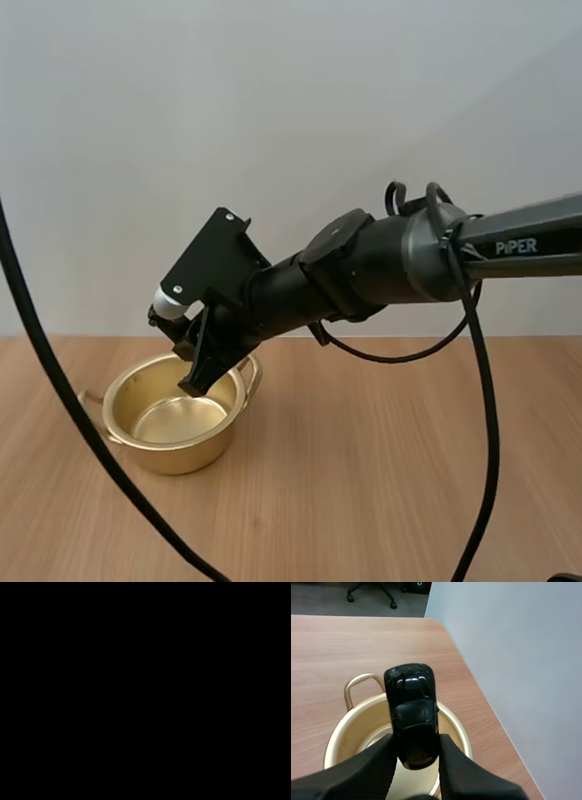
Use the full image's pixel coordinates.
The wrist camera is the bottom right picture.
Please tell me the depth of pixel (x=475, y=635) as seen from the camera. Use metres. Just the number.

0.376

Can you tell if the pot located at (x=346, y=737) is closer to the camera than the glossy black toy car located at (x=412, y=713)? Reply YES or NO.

NO.

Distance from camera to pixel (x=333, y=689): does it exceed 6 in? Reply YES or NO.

YES.

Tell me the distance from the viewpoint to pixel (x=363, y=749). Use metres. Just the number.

0.248

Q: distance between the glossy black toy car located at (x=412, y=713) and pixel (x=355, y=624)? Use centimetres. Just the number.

39.1

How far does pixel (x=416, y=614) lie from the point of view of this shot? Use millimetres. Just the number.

1869

